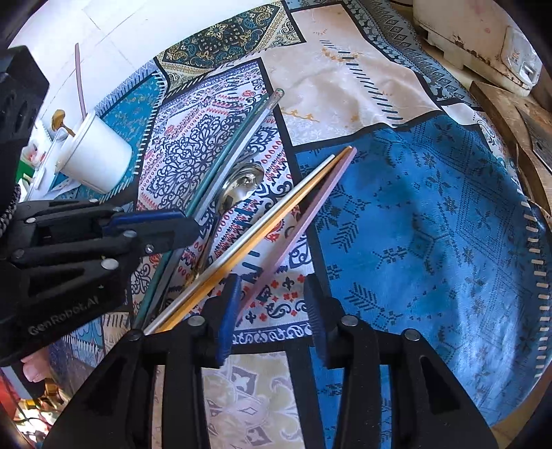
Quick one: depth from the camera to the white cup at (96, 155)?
18.3 cm
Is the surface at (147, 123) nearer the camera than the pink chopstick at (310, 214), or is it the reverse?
the pink chopstick at (310, 214)
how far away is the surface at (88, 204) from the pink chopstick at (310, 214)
15.3 cm
